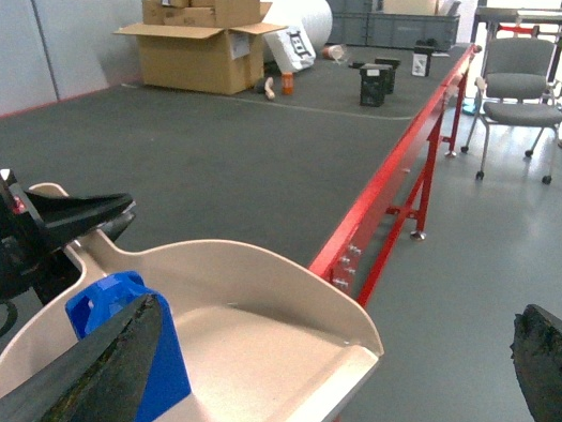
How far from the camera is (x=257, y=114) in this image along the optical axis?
1.43 meters

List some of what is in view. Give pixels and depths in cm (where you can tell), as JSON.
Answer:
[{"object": "red-framed table", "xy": [396, 163], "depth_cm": 101.0}, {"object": "chair", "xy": [517, 88]}, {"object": "pale wall", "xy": [76, 13]}]

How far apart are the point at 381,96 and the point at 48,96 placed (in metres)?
1.22

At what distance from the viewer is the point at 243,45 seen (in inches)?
65.10

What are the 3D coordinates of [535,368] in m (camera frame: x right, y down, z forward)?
(0.054, 0.034, 0.089)

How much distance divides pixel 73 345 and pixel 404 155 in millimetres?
935

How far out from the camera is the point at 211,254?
1.100ft

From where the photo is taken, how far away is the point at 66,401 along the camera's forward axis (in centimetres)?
6.7

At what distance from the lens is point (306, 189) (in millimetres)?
931

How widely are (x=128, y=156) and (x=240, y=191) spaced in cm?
35.7

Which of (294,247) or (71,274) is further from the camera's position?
(294,247)

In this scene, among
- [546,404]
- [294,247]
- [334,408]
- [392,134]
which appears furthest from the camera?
[392,134]

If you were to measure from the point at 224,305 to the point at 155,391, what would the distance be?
0.10 meters

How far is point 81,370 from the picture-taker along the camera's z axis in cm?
7.3

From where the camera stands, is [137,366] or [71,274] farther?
[71,274]

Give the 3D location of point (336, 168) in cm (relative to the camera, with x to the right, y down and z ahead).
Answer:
(13.2, -10.0, 101.7)

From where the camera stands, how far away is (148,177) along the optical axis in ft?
3.27

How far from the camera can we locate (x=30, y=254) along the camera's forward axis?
30.0 cm
